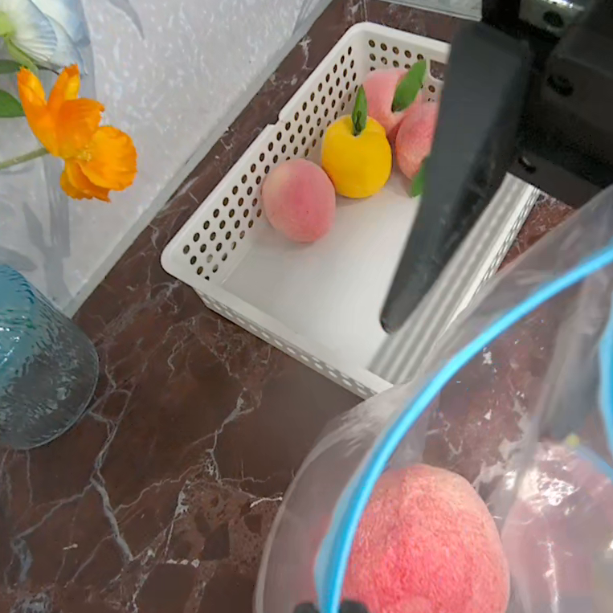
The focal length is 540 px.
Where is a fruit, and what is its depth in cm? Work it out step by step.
Pixel: (300, 190)
Edges: (262, 201), (335, 201)
Size in pixels = 335 - 262 = 73 px
True size ≈ 7.1 cm
Distance from the camera = focal length · true size / size in pixels = 540 · 7.1 / 73 = 52.5 cm
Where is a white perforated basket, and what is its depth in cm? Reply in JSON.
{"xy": [300, 294], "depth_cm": 53.3}
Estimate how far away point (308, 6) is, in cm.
77.7
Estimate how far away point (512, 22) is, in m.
0.159
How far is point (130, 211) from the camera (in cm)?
62.3
